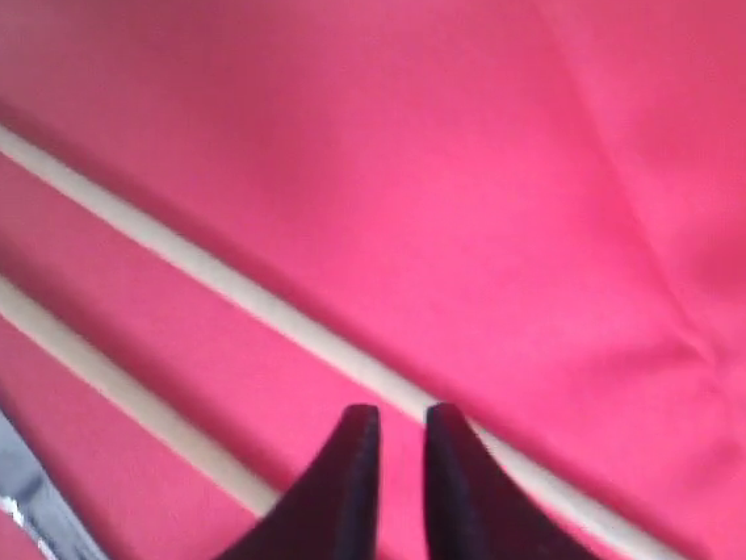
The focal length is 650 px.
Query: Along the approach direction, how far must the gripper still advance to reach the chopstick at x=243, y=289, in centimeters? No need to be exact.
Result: Roughly 5 cm.
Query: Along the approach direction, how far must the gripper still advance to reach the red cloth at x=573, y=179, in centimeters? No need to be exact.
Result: Roughly 8 cm.
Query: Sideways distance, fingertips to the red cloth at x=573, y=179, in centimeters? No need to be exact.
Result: That's 5 cm to the right.
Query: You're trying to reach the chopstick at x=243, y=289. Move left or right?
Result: Left!
